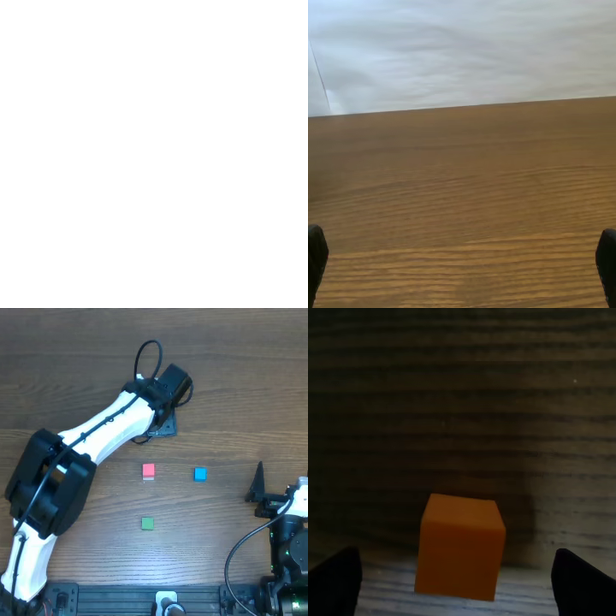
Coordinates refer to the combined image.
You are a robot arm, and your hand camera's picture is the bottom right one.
[request] What 3D move, in the hand's own frame, puts the fingertips on the orange cube located at (459, 548), in cm? Format: JSON Use signs: + is left and up and forward.
[reply] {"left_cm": -0.2, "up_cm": 1.3, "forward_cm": -0.5}
